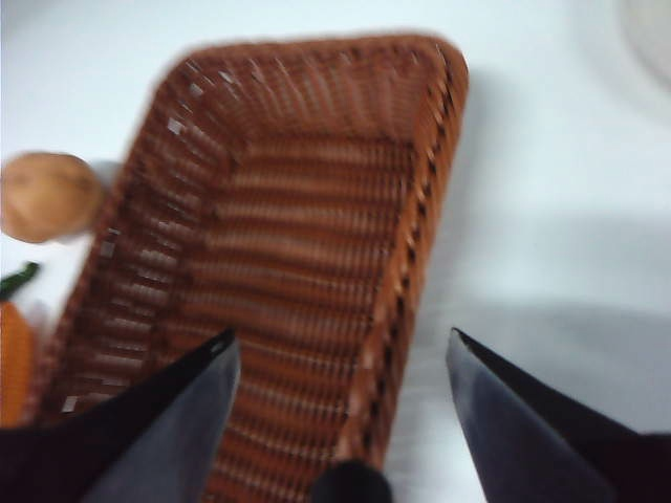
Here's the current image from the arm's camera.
**Question:** Which has more distance from the camera: the spot at pixel (495, 305) or the spot at pixel (232, 152)?
**Answer:** The spot at pixel (232, 152)

**Question:** Which has more distance from the camera: the spot at pixel (101, 187) or the spot at pixel (567, 175)?
**Answer:** The spot at pixel (101, 187)

**Question:** Straight-line distance, the spot at pixel (567, 175) to the spot at pixel (475, 156)?
**Answer:** About 5.1 cm

**Question:** How much is the distance from the spot at pixel (232, 152) to the spot at pixel (101, 187)?
**Answer:** About 10.2 cm

**Question:** Length of the straight line joining the spot at pixel (64, 388) and the spot at pixel (495, 305)?
**Answer:** About 23.1 cm

**Question:** What is the distance between the camera and the spot at pixel (475, 156)?
**Answer:** About 27.7 cm

**Question:** Estimate the camera's range to the spot at pixel (392, 147).
**Answer:** About 29.0 cm

**Question:** So how far away from us is the spot at pixel (64, 388) in this picture?
**Answer:** About 25.1 cm

